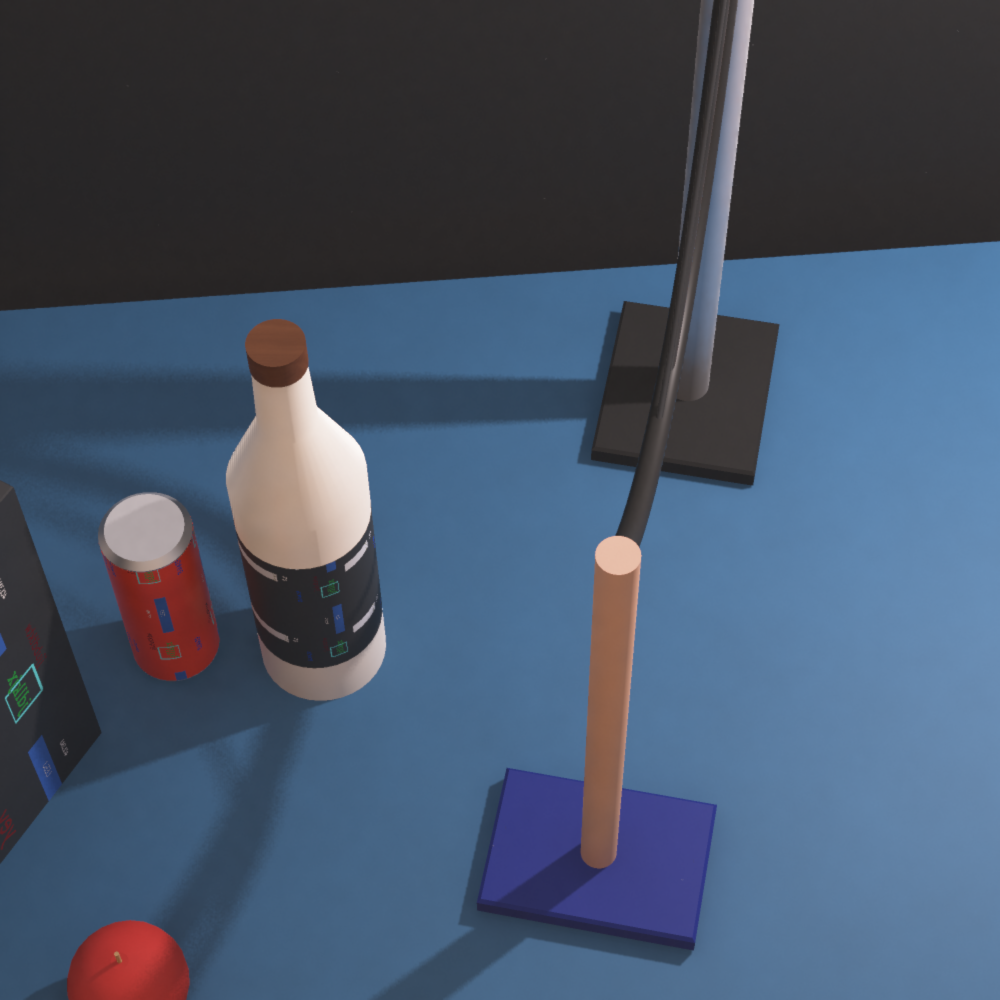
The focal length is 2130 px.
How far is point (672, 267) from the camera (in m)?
1.47
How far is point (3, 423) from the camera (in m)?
1.40
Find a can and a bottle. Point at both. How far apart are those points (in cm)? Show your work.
Can: pixel (160, 585), depth ≈ 119.7 cm
Bottle: pixel (305, 528), depth ≈ 112.8 cm
Offset in the image plane ≈ 9.4 cm
Depth offset = 119.7 − 112.8 = 6.9 cm
Distance = √(offset in the image plane² + depth offset²) = √(9.4² + 6.9²) = 11.7 cm
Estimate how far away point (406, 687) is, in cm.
128.8
